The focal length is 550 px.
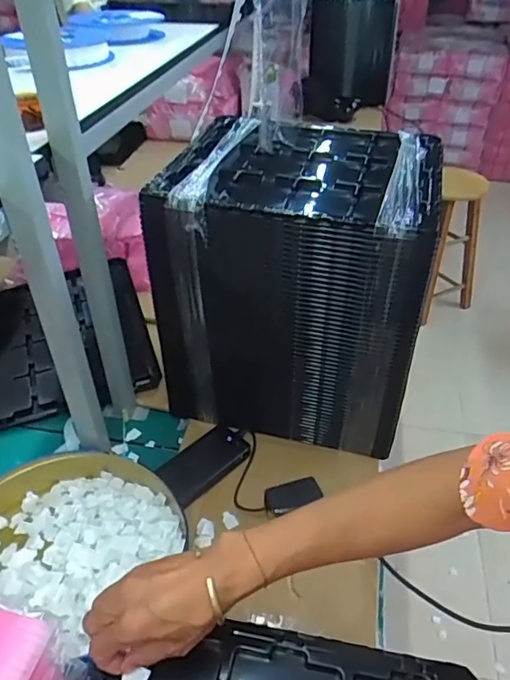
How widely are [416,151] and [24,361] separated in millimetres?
768

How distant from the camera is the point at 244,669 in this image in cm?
48.5

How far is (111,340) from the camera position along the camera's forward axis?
2.875ft

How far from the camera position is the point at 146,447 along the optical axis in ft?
2.942

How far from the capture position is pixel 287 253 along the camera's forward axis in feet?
2.262

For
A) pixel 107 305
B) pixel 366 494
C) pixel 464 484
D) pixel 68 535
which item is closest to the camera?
pixel 464 484

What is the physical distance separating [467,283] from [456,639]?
144.7 cm

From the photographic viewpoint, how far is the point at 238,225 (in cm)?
67.1

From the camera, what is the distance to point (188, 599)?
1.449ft

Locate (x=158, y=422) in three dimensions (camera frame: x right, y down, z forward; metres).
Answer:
(-0.166, 0.141, 0.934)

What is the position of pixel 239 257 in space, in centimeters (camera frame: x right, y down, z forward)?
(-2.0, -10.7, 70.7)

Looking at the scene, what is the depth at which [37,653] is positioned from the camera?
1.584 ft

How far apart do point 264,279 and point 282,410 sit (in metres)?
0.242

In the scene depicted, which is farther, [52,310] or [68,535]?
[68,535]

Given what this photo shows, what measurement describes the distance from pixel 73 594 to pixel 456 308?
2.066 metres

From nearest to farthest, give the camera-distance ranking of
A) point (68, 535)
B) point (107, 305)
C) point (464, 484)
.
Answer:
point (464, 484) → point (68, 535) → point (107, 305)

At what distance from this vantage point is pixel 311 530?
0.455 metres

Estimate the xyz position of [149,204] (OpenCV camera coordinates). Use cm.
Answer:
(-13.3, -17.1, 69.0)

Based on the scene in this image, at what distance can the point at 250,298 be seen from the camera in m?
0.755

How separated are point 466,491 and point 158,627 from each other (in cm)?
26.4

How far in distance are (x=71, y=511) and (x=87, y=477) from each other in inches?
2.45

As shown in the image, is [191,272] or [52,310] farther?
[191,272]

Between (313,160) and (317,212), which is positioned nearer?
(317,212)
